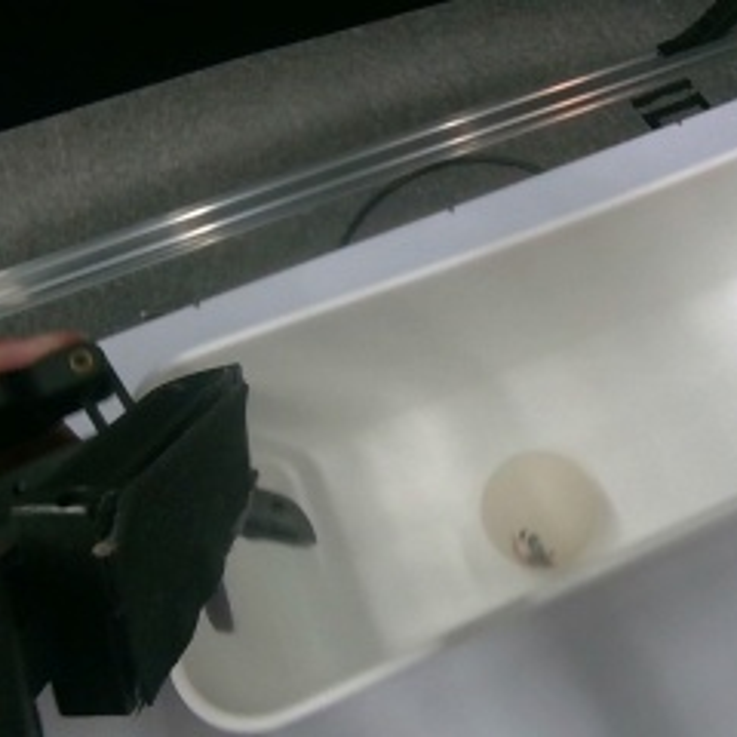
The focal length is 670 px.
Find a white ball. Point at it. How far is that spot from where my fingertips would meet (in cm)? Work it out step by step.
Where the fingertips would meet: pixel (503, 406), depth: about 11.2 cm
White ball: pixel (545, 514), depth: about 25.5 cm
Ahead = object depth - fingertip depth = 25.5 - 11.2 = 14.3 cm
Right of the fingertips: about 2.7 cm
Down from the fingertips: about 5.0 cm
Distance = sqrt(ahead^2 + right^2 + down^2) = sqrt(14.3^2 + 2.7^2 + 5.0^2) = 15.4 cm
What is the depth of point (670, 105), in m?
1.24
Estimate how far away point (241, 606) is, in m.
0.19
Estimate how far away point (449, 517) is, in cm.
25.8
